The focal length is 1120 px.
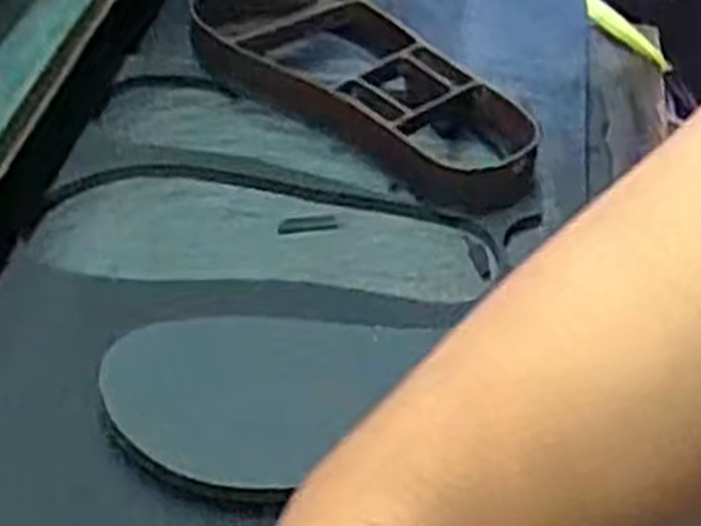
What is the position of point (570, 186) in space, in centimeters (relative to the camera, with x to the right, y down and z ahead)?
(15.3, -5.3, 77.5)

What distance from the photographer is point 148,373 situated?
0.583 meters

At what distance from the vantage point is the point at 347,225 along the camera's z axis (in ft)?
2.407

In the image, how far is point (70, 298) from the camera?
2.080ft

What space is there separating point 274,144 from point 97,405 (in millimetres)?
270

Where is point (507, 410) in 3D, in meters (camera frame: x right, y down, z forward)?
(0.036, 0.034, 0.258)

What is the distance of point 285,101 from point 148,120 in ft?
0.317

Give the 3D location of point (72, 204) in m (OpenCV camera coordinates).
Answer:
(-0.174, -0.036, 0.713)

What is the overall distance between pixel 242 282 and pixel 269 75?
0.655 feet

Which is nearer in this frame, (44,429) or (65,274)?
(44,429)

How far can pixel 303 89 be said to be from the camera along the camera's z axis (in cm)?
78.5

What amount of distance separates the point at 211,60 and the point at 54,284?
0.249 meters

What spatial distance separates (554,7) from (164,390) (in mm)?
564

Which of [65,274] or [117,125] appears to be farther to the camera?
[117,125]

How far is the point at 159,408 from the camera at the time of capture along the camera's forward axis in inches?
22.25

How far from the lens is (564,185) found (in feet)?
2.540

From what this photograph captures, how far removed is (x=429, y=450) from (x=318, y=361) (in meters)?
0.326

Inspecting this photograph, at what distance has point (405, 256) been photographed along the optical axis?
71.5 cm

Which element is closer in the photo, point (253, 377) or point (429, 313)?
point (253, 377)

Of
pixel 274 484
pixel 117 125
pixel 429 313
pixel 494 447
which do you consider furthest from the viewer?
pixel 117 125

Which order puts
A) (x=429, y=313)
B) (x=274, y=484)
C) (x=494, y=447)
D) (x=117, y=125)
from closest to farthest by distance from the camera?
(x=494, y=447)
(x=274, y=484)
(x=429, y=313)
(x=117, y=125)

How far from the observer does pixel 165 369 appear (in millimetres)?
587

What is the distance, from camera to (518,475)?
0.255 meters
